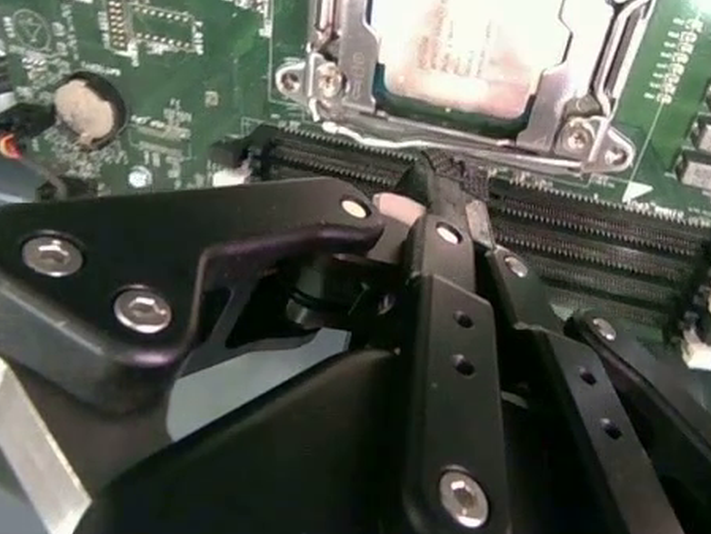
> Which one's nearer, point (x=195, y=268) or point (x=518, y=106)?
point (x=195, y=268)
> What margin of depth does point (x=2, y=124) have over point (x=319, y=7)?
4.0 cm
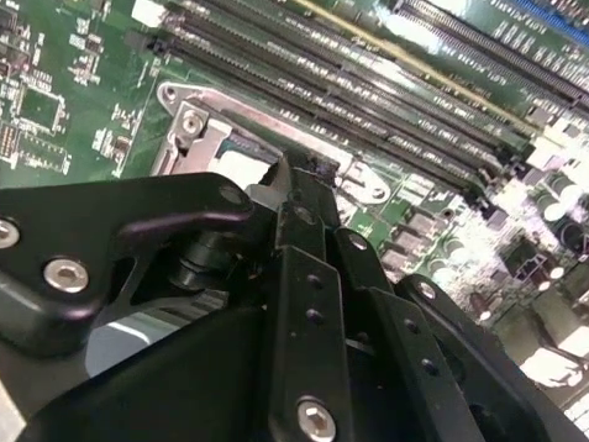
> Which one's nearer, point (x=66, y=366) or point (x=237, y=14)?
point (x=66, y=366)
